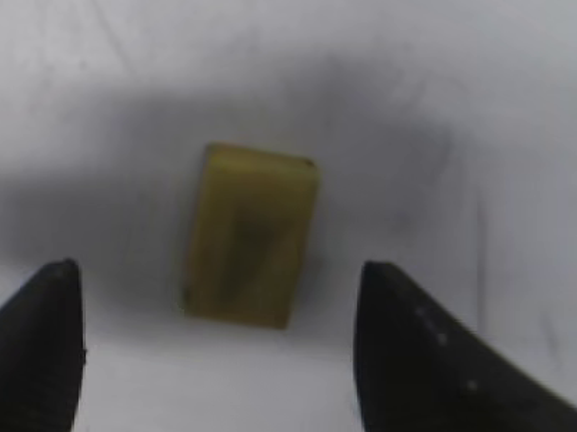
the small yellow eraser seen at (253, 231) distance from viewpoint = 13 cm
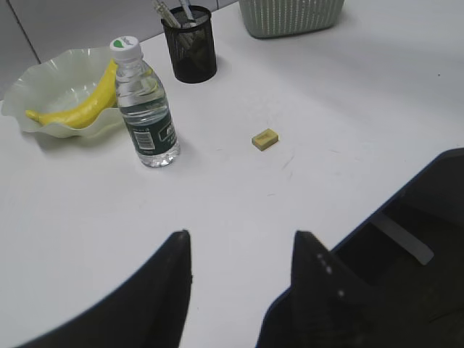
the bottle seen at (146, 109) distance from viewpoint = 42 cm
